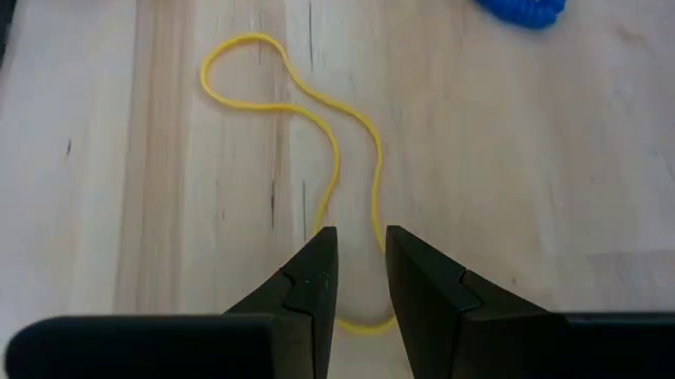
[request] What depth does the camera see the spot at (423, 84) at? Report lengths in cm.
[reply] 14.1
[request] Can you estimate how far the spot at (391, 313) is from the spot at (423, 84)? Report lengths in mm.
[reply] 91
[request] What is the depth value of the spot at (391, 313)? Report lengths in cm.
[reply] 11.9
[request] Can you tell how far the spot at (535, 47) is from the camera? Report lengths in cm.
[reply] 14.1
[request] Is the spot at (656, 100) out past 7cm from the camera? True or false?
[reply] True.
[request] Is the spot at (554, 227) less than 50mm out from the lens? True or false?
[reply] False.
